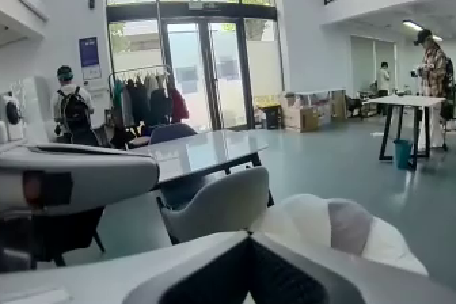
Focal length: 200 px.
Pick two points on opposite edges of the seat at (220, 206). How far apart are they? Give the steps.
Real span ≈ 37.9 cm
Endpoints: (166, 225), (268, 191)
Apparent span = √((268 - 166)² + (225 - 191)²) = 108 px
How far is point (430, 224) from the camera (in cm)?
105.3
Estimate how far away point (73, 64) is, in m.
2.33
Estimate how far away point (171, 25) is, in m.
3.15
